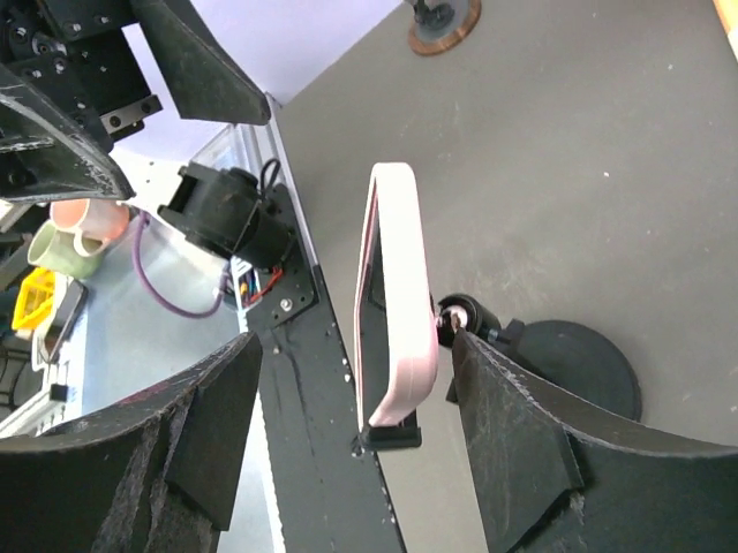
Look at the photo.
**How far does pixel x=257, y=482 lie from the point of view of this shot?**
About 17.8 inches.

**Pixel x=543, y=469 and pixel x=474, y=514: which of them is farther from the lens?**
Pixel x=474, y=514, by depth.

**Pixel x=291, y=447 or pixel x=446, y=425, farther from camera?**
Farther: pixel x=291, y=447

**What's the camera depth reading for pixel x=220, y=135?**
29.7 inches, roughly.

**What is the depth value of pixel x=165, y=191?**
Depth: 17.9 inches.

**From pixel x=474, y=514, how far is pixel x=291, y=447?**
It comes to 7.5 inches.

**Distance, pixel x=257, y=482 to pixel x=220, y=135?**
The distance is about 21.9 inches.

